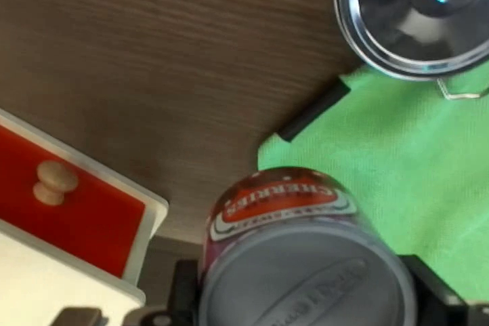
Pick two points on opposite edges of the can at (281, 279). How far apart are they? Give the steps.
Real span ≈ 6.3 cm
Edge pixels: (201, 272), (414, 293)
Span in pixels = sqrt((414 - 201)^2 + (293 - 272)^2) = 214 px
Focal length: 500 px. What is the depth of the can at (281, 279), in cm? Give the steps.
Depth = focal length * real span / span in pixels = 500 * 6.3 / 214 = 14.7 cm
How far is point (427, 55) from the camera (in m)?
0.24
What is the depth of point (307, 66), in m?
0.28
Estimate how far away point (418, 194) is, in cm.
31.8
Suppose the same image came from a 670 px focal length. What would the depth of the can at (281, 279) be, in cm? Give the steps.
Depth = focal length * real span / span in pixels = 670 * 6.3 / 214 = 19.7 cm
